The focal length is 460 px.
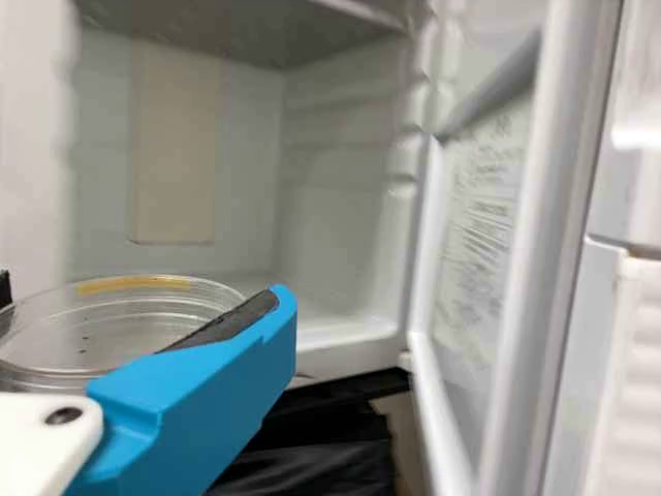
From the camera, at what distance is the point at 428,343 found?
15.32 inches

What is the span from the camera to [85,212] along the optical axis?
50.9 centimetres

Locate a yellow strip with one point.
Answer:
(135, 284)

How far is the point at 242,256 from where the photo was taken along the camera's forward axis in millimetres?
597

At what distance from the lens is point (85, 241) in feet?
1.690

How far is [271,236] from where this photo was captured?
60.9 centimetres
